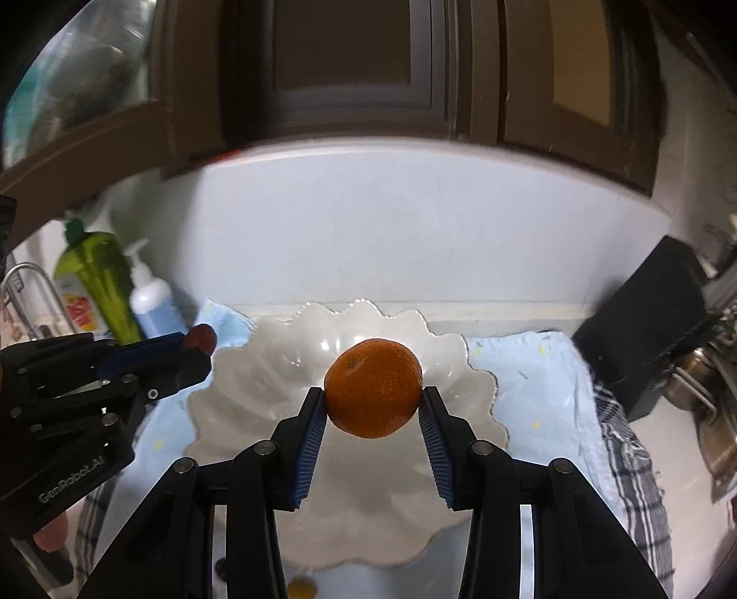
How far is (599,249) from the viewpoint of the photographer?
1.001 ft

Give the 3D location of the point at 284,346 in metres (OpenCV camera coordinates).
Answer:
(-0.102, 0.034, 0.320)

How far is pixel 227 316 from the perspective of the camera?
33.9 cm

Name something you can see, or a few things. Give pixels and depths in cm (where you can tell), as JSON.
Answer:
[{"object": "light blue cloth", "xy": [530, 368], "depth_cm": 32.1}, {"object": "small yellow fruit", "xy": [301, 588]}, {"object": "orange mandarin", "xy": [374, 388], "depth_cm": 10.8}, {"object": "black knife block", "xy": [644, 323]}]

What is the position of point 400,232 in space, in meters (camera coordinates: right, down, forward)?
(0.031, -0.092, 0.302)

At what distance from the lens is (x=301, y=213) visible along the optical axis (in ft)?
0.93

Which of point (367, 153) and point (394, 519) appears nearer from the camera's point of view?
point (394, 519)

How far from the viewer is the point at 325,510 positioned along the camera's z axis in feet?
0.66

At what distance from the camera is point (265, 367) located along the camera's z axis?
0.997ft

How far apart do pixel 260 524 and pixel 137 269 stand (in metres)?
0.34

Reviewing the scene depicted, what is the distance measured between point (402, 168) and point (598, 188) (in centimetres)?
26.2

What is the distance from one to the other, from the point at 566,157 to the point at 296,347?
17.83 inches

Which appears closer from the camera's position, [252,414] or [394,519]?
[394,519]

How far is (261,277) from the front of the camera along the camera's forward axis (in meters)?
0.33

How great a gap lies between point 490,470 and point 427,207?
0.27 metres

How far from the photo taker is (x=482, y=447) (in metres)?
0.08

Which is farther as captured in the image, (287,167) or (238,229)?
(238,229)

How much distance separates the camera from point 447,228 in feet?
0.98
